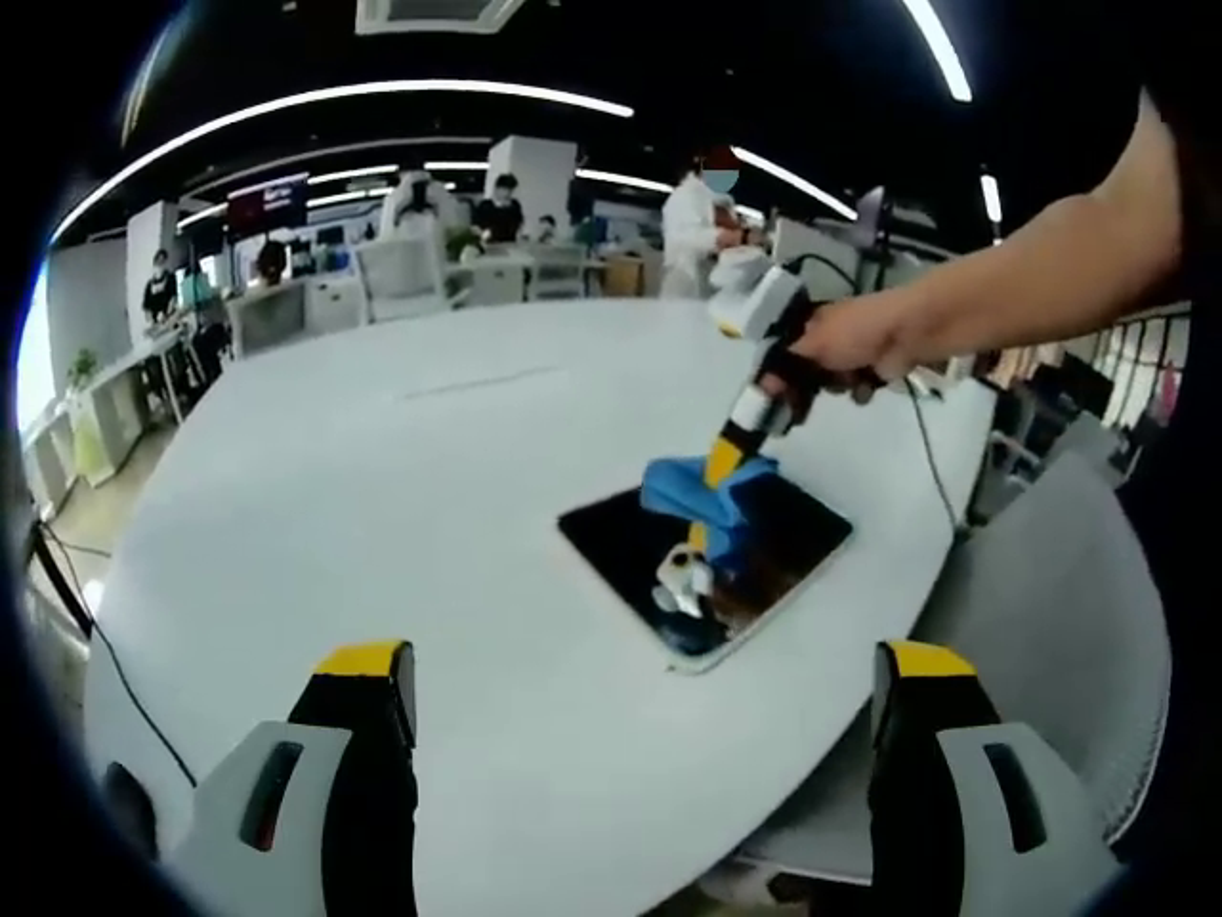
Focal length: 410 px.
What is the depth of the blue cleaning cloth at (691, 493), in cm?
35.9
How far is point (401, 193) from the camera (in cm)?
146.3
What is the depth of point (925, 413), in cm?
70.5
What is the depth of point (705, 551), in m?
0.302
